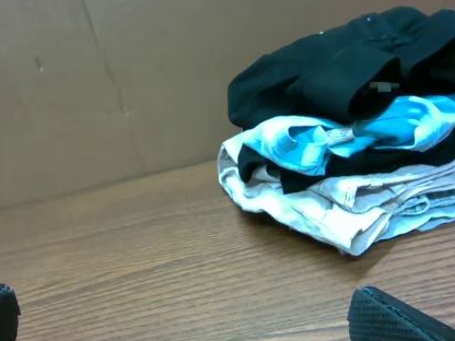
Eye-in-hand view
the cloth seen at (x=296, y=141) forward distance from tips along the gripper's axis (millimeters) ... 240
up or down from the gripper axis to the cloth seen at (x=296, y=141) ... down
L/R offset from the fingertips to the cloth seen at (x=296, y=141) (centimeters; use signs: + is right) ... 10.4
